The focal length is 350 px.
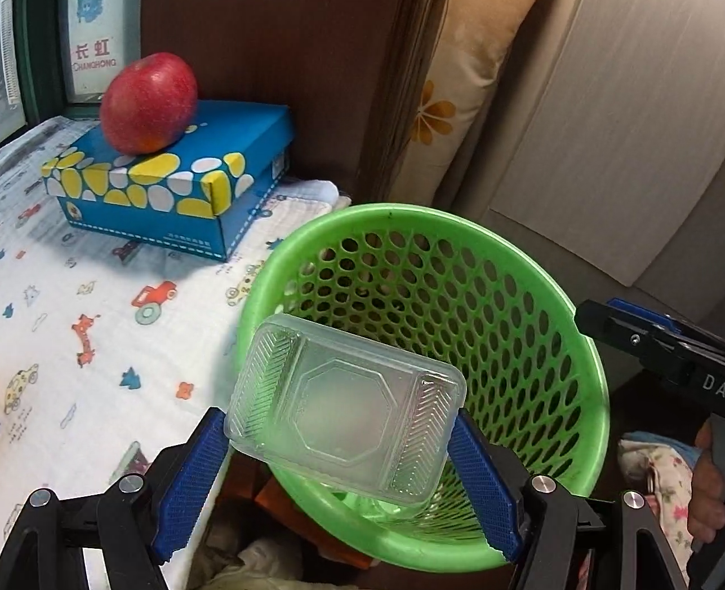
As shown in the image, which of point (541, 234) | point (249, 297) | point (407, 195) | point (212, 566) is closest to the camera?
point (249, 297)

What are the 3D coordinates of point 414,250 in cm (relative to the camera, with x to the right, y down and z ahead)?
(4.8, -4.1, 31.5)

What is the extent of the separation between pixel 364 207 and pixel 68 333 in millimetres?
269

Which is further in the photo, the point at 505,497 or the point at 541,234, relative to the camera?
the point at 541,234

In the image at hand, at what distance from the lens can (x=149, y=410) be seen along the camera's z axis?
187 mm

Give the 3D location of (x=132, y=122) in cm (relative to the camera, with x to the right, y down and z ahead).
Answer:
(-16.8, -13.4, 19.5)

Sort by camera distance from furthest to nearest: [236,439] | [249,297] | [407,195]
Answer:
[407,195] → [249,297] → [236,439]

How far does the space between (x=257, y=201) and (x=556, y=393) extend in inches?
12.63

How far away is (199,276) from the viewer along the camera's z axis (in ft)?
0.868

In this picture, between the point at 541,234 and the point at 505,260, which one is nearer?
the point at 505,260

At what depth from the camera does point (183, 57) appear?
11.26 inches

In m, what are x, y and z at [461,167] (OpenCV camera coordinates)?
(0.243, -0.313, 0.790)

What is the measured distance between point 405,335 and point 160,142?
31.7cm

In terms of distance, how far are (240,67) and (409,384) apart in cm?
35.4

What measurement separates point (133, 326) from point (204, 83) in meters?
0.278

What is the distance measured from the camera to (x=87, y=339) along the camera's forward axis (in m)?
0.209

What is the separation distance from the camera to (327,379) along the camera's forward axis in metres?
0.110

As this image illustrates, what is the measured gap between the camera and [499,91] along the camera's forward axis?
0.616 metres

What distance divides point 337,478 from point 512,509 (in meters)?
0.058

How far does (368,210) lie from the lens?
0.906ft

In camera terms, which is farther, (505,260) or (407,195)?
(407,195)

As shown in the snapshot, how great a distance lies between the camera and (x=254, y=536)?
0.422 meters

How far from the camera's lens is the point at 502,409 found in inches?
12.41
